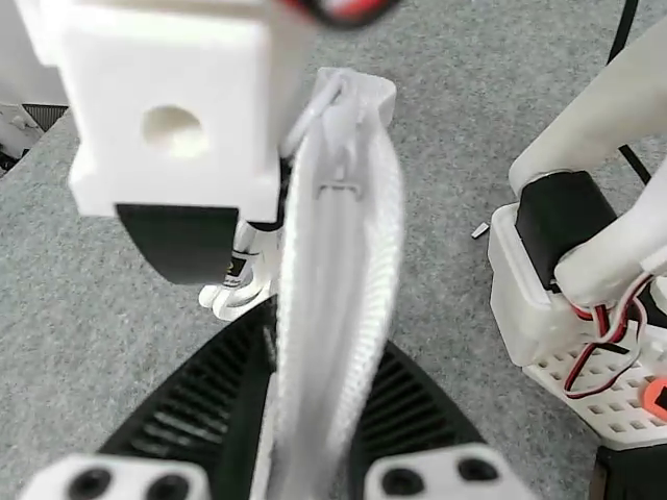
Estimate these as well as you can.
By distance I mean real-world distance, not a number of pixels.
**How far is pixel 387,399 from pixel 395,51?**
0.331 m.

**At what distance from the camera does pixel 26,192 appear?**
0.387 m.

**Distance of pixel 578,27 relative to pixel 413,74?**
0.122 m.

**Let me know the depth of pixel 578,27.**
0.344 m.

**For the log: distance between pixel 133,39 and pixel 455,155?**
0.281 m.

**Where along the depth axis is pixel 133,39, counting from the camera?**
0.058 m.

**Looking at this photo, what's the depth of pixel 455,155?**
0.314 m.

